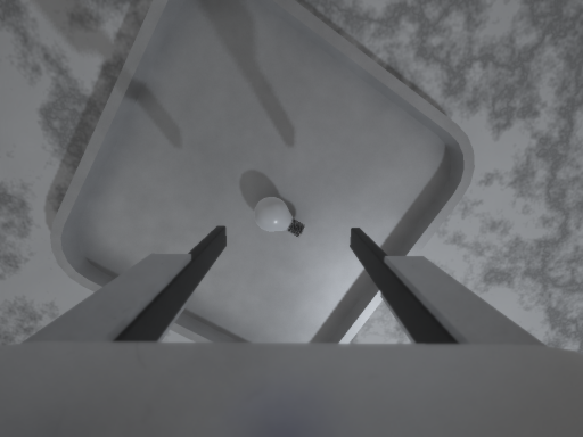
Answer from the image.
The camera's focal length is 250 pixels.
Estimate the distance between the camera and the bulb at (276, 216). In centimeters, please.
Answer:
~18.4 centimetres
Based on this photo, what's the distance between the tray at (248, 138) and the surface at (539, 129)? In centimeters, please.
Answer:
~23.3 centimetres
Distance of the surface at (539, 129) from the lens? In centimeters, please.
Answer:
~20.5 centimetres
Judging from the image, how far is the bulb at (276, 216) from the surface at (429, 220)? In centimeters, please.
Answer:
~12.4 centimetres
How far is the surface at (298, 173) from me, looking through this camera? In centimeters, please.
Answer:
~20.4 centimetres
For this image, determine the depth of the tray at (248, 138). In centimeters, please.
Answer:
~19.6 centimetres
